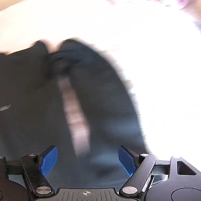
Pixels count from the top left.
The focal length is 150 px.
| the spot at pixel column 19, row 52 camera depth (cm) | 33 |
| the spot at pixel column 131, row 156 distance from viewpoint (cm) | 10 |
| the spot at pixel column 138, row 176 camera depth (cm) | 7 |
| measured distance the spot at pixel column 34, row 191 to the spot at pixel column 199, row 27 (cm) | 43 |
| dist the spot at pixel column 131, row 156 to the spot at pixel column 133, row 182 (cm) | 4 |
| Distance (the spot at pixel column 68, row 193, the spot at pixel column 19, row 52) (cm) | 38 |
